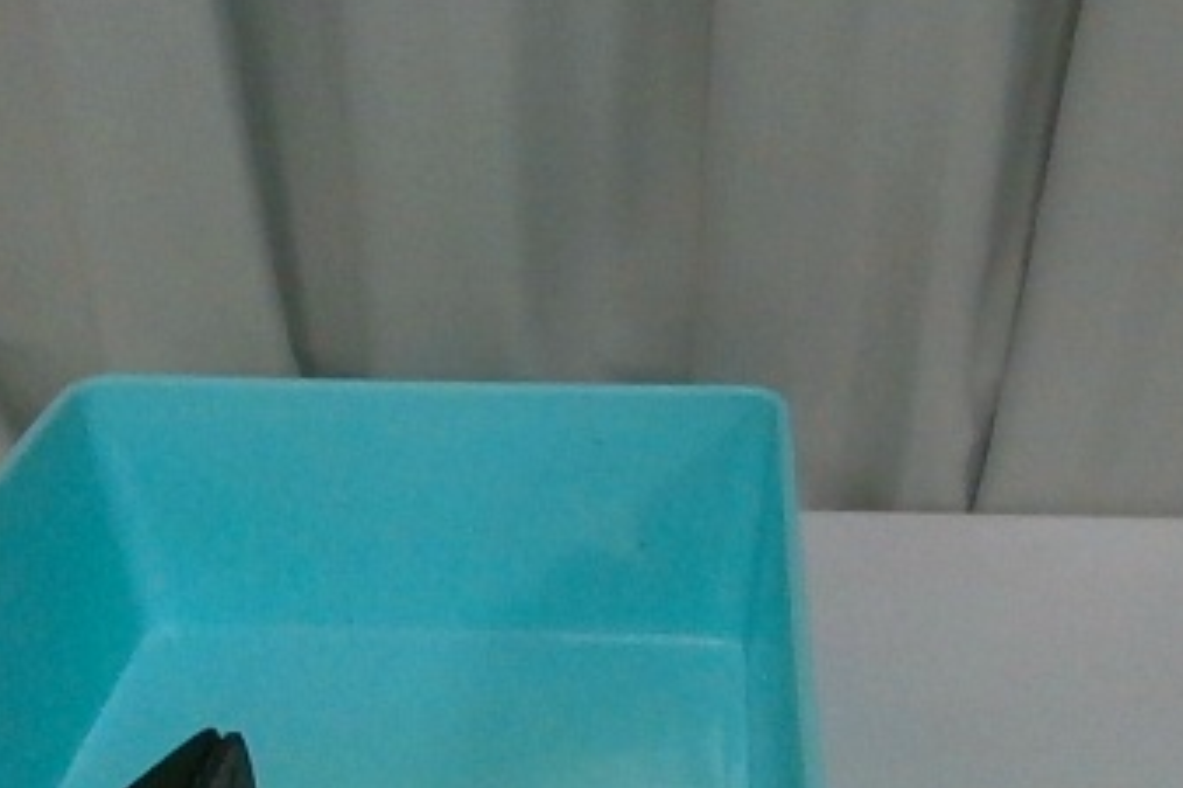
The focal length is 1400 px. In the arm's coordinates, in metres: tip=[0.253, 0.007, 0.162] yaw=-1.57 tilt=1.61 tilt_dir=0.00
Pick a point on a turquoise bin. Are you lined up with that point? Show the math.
Turquoise bin: pixel (495, 628)
Spot straight below the gripper: below the picture
Error right in the picture ≈ -0.063 m
Error up in the picture ≈ 0.337 m
Picture right, in the arm's axes = (cos(yaw), sin(yaw)) = (cos(-1.57), sin(-1.57)) = (0.001, -1.000)
Picture up, in the arm's axes = (-sin(yaw), cos(yaw)) = (1.000, 0.001)
Move = error right · picture right + error up · picture up = -0.063 · (0.001, -1.000) + 0.337 · (1.000, 0.001) = (0.337, 0.063) m
New position = tip + move = (0.253, 0.007) + (0.337, 0.063) = (0.590, 0.070) m
Length of the move = √(0.337² + 0.063²) = 0.343 m
Lined up (within 0.02 m)? 0.343 ≥ 0.02, so no
